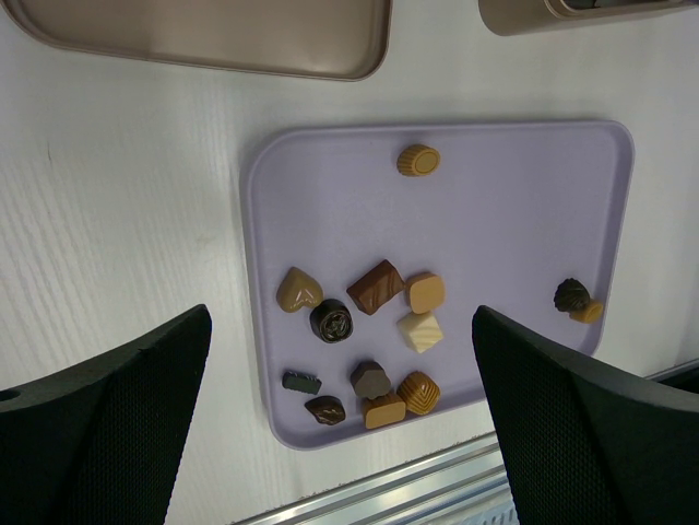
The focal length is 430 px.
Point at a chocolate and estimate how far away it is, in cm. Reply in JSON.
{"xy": [382, 283], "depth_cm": 28.2}
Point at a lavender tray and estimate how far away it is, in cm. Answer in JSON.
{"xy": [518, 213], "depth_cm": 32.4}
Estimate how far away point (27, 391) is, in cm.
8.0
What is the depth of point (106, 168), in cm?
21.9
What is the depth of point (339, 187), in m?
0.267
